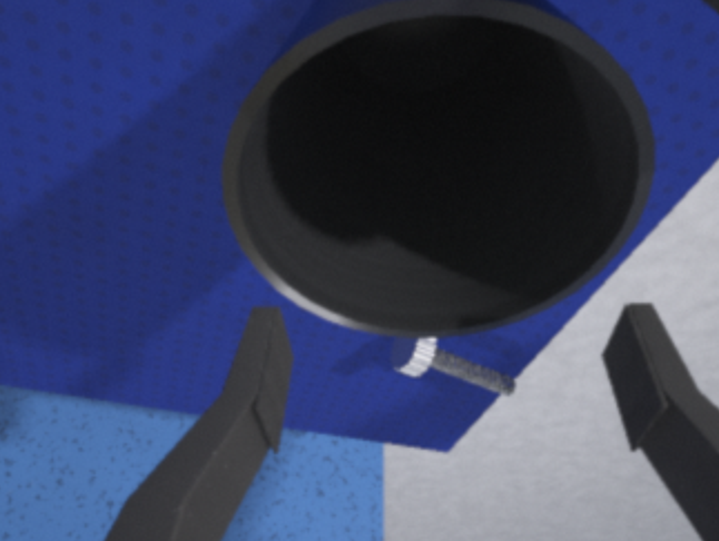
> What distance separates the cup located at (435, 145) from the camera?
185 millimetres
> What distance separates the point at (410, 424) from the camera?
404 millimetres
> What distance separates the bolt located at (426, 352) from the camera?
297 millimetres
